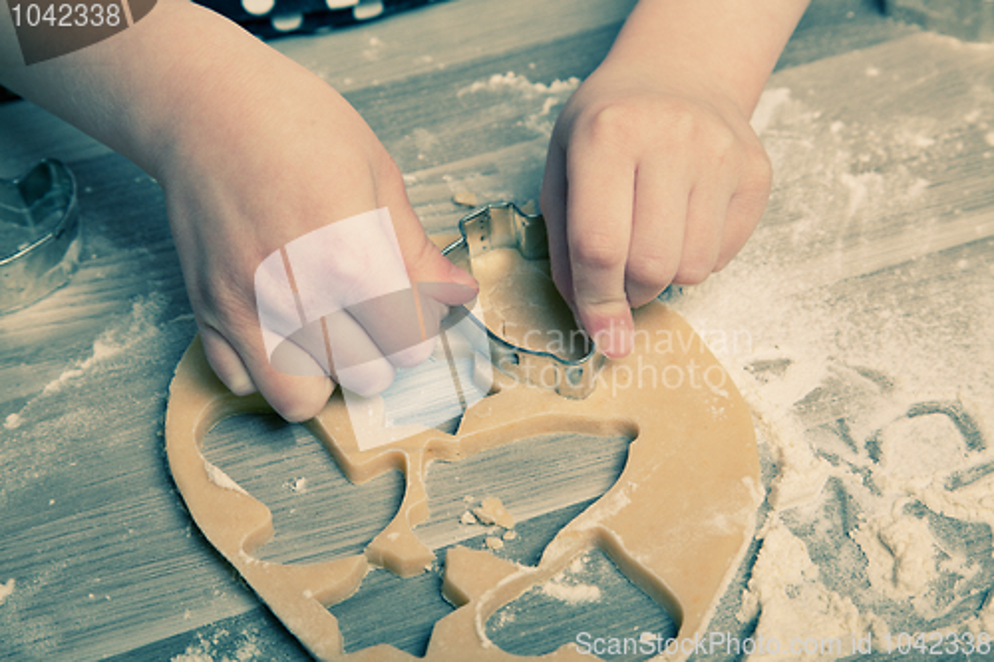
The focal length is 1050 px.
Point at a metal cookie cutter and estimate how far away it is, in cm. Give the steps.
Pixel: (531, 249)
Endpoints: (482, 207), (565, 396)
Size in the image = √((565 - 482)² + (396 - 207)²) = 206 px
Actual size ≈ 5.8 cm
Distance from the camera = focal length × actual size / size in the image = 1050 × 5.8 / 206 = 29.6 cm
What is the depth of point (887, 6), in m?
0.384
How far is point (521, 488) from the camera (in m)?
0.268
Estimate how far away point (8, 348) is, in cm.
30.6
